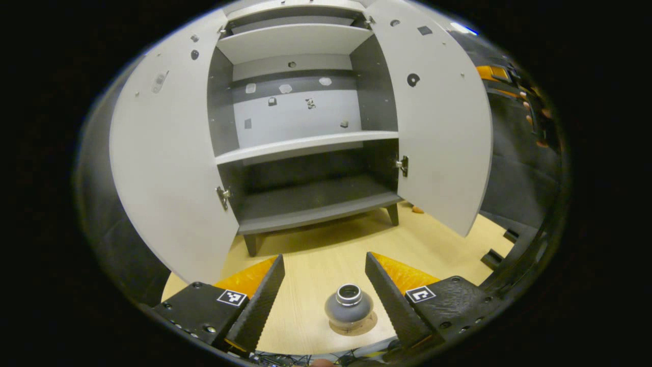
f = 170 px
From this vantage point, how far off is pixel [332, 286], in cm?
29.6 cm or so.
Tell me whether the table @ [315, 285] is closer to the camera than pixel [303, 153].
Yes
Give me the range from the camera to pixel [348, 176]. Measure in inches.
I'd estimate 23.4 in.
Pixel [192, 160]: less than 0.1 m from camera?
No
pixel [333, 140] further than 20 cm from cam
Yes
